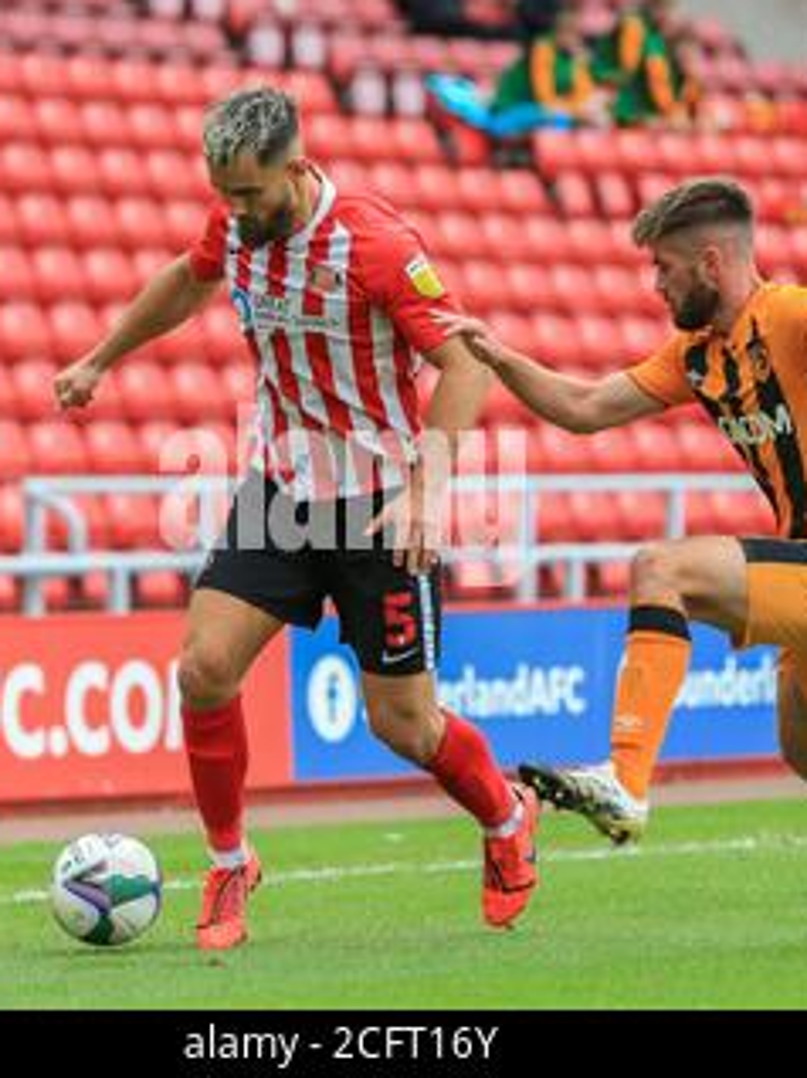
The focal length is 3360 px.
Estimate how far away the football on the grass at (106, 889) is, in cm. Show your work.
Endpoints: (106, 831), (106, 947)
Actual span ≈ 30.9 cm
Apparent span = 947 - 831 = 116 px
Distance = focal length * actual span / apparent span = 3360 * 30.9 / 116 = 895.0 cm
